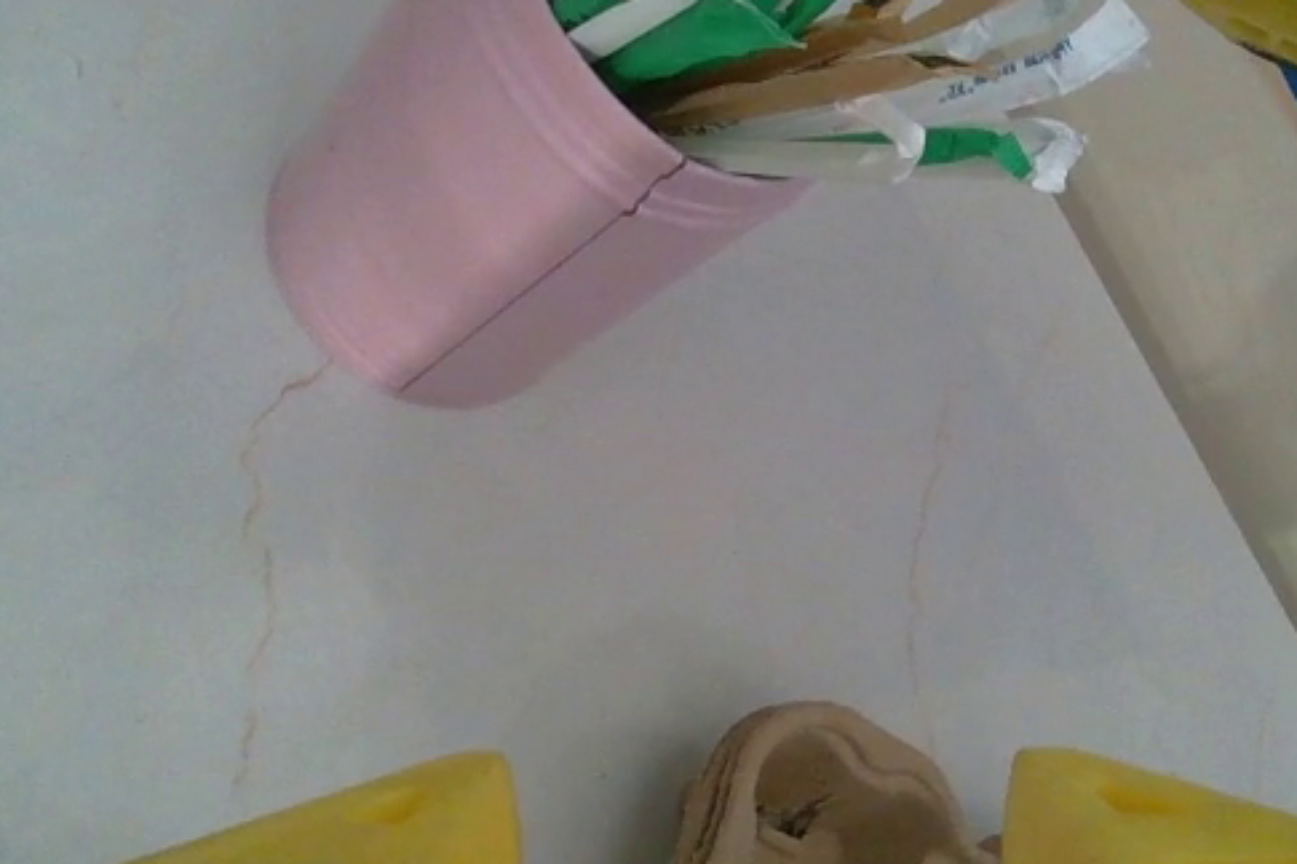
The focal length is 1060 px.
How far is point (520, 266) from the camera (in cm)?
25.2
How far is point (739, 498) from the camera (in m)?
0.398
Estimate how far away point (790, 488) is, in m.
0.416
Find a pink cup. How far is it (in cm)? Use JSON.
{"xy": [472, 212], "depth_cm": 24.2}
